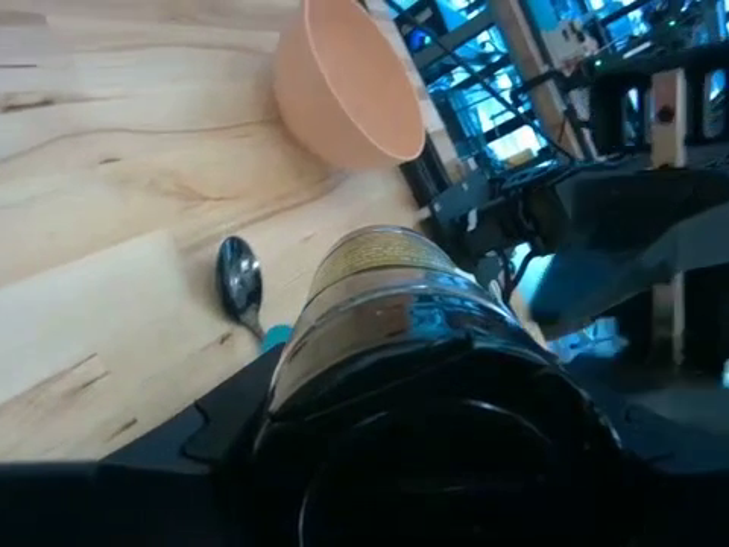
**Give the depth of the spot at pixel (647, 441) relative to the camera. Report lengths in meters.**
Looking through the camera, the spot at pixel (647, 441) is about 0.06 m away.

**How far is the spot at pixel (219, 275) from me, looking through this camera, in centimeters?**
The depth of the spot at pixel (219, 275) is 28 cm.

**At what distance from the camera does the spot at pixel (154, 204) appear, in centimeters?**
In camera coordinates, the spot at pixel (154, 204) has a depth of 28 cm.

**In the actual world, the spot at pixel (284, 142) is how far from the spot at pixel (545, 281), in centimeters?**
The real-world distance between the spot at pixel (284, 142) and the spot at pixel (545, 281) is approximately 29 cm.

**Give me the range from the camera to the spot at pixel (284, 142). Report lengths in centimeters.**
The spot at pixel (284, 142) appears at a camera distance of 40 cm.

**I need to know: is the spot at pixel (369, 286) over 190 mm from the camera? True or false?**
False

